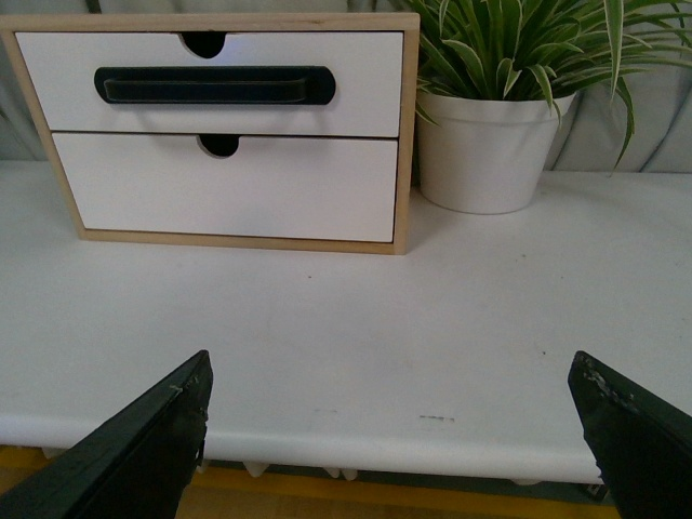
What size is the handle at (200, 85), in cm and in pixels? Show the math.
Physical size ≈ 20.2 cm
Edges: (95, 85), (334, 85)
Apparent size = 334 - 95 = 239 px
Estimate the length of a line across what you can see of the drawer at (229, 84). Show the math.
Physical size ≈ 31.6 cm
Edges: (34, 84), (400, 84)
Apparent size = 400 - 34 = 366 px
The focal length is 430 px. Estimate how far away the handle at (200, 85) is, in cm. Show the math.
Depth = focal length × physical size / apparent size = 430 × 20.2 / 239 = 36.3 cm
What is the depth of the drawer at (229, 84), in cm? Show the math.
Depth = focal length × physical size / apparent size = 430 × 31.6 / 366 = 37.1 cm
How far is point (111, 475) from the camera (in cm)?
6.4
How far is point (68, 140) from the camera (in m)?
0.395
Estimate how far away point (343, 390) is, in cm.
28.1
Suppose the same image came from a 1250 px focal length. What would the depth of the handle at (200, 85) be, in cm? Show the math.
Depth = focal length × physical size / apparent size = 1250 × 20.2 / 239 = 105.6 cm
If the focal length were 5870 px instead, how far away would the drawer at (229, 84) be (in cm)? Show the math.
Depth = focal length × physical size / apparent size = 5870 × 31.6 / 366 = 506.8 cm
